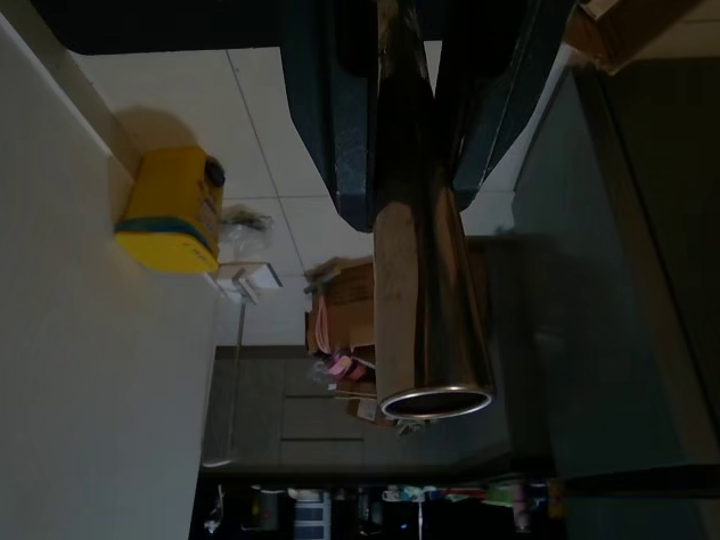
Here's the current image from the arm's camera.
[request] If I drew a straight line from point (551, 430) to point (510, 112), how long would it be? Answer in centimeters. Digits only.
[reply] 102.9
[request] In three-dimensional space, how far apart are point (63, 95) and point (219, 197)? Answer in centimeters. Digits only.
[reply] 37.7
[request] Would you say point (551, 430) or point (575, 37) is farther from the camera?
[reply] point (551, 430)
